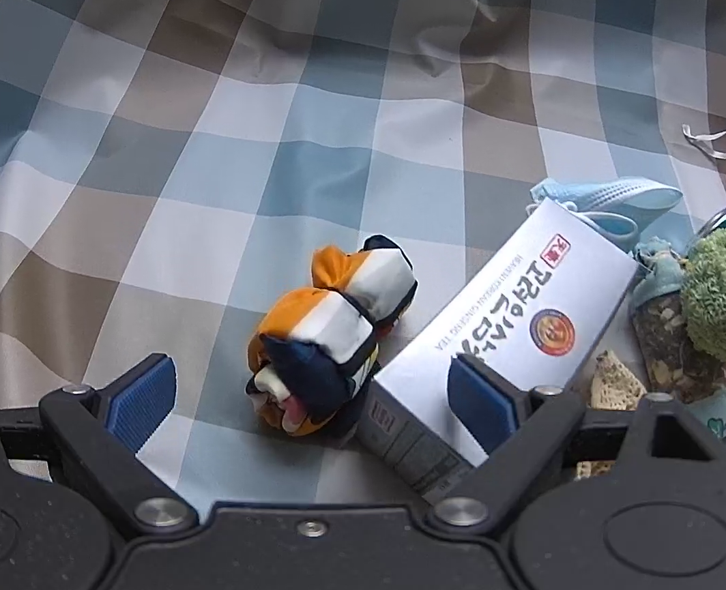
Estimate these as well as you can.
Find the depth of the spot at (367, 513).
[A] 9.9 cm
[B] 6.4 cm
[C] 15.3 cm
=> [B] 6.4 cm
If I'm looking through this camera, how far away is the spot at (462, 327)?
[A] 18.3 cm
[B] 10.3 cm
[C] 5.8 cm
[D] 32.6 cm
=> [A] 18.3 cm
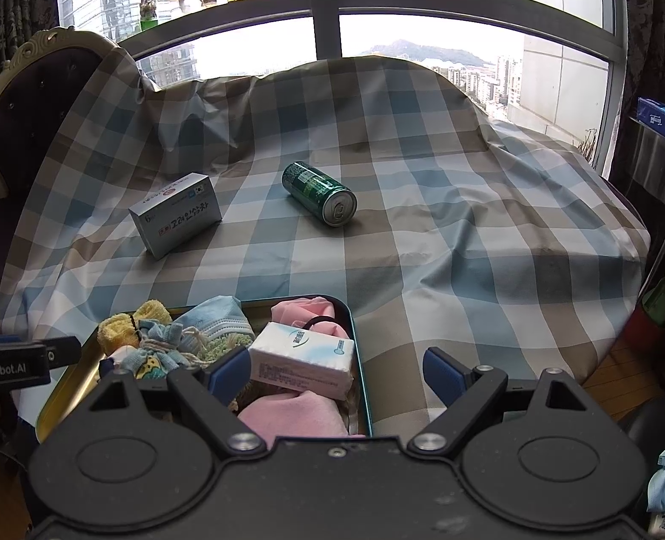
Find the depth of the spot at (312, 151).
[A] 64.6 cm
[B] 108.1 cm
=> [A] 64.6 cm
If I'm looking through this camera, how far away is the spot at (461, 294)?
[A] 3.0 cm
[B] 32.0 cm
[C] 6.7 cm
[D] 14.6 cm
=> [B] 32.0 cm
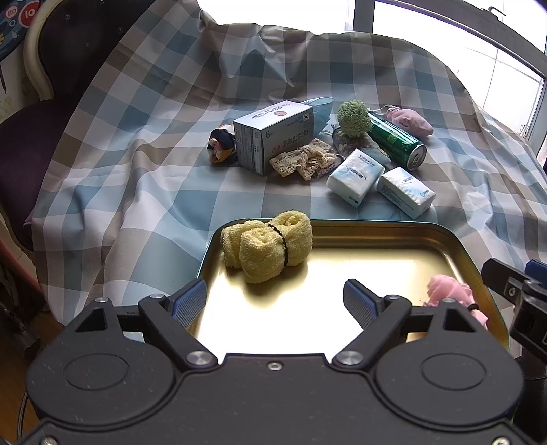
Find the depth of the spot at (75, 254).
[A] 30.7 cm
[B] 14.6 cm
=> [A] 30.7 cm
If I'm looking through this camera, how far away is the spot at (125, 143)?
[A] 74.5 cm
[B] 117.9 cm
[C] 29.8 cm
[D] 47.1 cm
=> [D] 47.1 cm
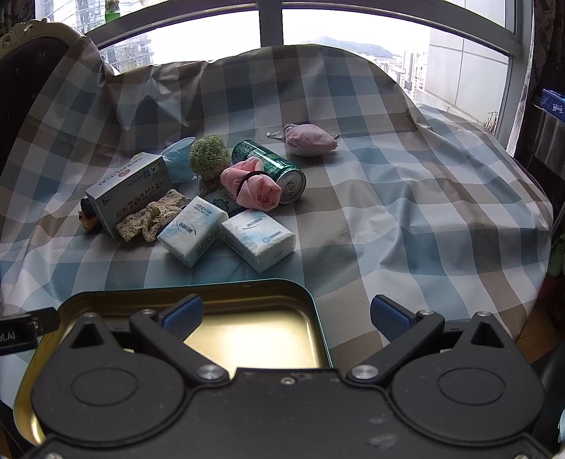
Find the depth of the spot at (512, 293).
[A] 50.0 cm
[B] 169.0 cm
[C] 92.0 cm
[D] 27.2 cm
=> [D] 27.2 cm
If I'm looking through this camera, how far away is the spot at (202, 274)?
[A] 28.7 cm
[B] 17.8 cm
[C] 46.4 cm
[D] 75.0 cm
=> [A] 28.7 cm
